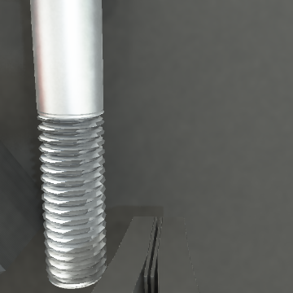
Question: Need to know if the bolt at [71, 137] is further from the camera than the point at [283, 281].
Answer: no

Question: What depth does the camera see the point at [163, 184] at? [centimeters] Number only.
Answer: 14.5

Question: So how far away from us is the point at [259, 95] in this picture? [centimeters] Number only.
Answer: 13.2

Question: Is distance camera to the point at [161, 49] smaller than 6 cm?
Answer: no

Question: What's the distance from my viewpoint to the point at [134, 173]? [centimeters] Number only.
Answer: 14.5

